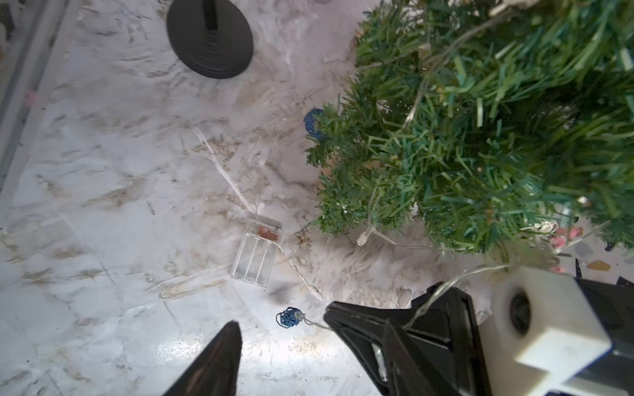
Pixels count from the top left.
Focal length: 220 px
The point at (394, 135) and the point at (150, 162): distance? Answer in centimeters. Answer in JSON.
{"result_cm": 30.1}

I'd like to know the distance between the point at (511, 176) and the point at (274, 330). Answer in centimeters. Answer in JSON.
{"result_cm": 31.4}

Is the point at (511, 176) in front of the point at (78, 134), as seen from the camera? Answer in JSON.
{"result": true}

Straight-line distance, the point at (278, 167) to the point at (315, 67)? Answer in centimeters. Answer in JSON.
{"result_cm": 18.3}

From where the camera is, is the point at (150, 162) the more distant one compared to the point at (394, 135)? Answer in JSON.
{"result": true}

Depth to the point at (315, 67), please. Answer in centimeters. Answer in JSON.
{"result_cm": 38.4}

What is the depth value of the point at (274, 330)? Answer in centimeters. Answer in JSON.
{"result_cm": 31.6}

